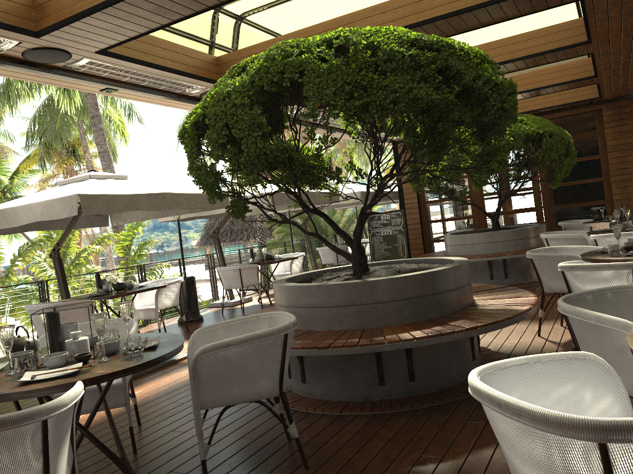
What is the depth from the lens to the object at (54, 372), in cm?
242.3
